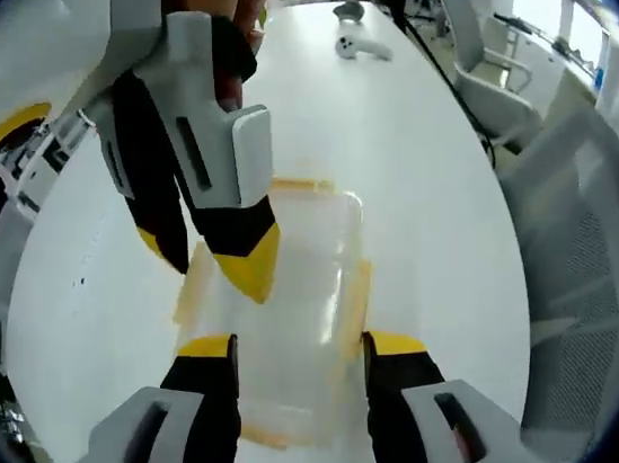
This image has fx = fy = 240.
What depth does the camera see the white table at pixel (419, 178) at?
Around 251 millimetres
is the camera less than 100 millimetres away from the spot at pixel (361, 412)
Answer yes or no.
No
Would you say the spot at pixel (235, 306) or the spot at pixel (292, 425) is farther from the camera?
The spot at pixel (235, 306)
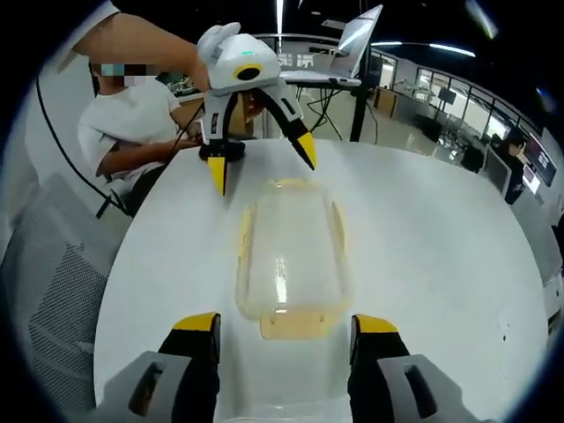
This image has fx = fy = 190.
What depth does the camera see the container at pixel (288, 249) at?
Around 201 millimetres
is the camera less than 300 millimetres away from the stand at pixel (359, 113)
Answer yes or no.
No
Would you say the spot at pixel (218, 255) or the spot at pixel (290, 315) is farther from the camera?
The spot at pixel (218, 255)
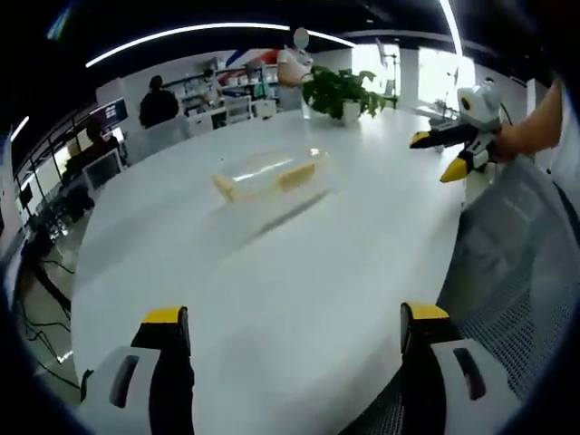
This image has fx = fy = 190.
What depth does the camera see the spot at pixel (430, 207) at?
Around 293 millimetres
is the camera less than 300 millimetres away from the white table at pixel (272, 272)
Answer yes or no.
Yes
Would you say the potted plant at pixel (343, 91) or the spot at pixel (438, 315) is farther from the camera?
The potted plant at pixel (343, 91)
